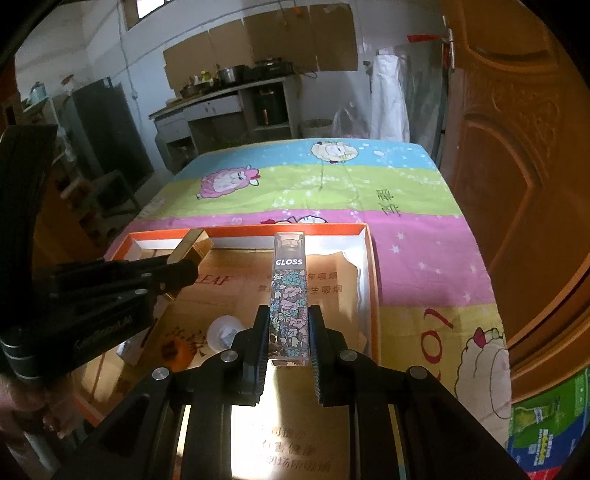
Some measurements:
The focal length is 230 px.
What's the depth of the spot at (327, 132) in this frame? Round it.

60 inches

What's the depth of the spot at (255, 347) in this frame? Round it.

3 inches

What's the depth of the spot at (402, 107) in this frame? Round it.

38 inches

What's the depth of the spot at (326, 79) in this frame? Round it.

58 inches

What's the depth of the spot at (284, 83) in this frame? Round it.

46 inches

